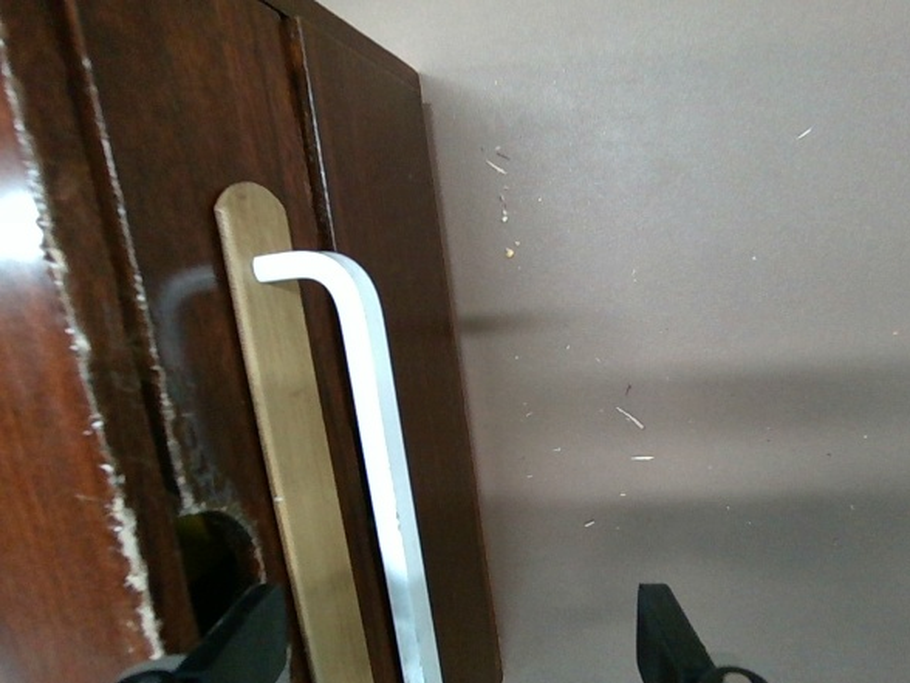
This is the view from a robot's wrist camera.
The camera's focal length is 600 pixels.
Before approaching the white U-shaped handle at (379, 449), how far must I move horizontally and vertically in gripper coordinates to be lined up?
Left: 0.9 inches, up: 1.6 inches.
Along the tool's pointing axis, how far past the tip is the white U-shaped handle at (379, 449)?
0.3 inches.
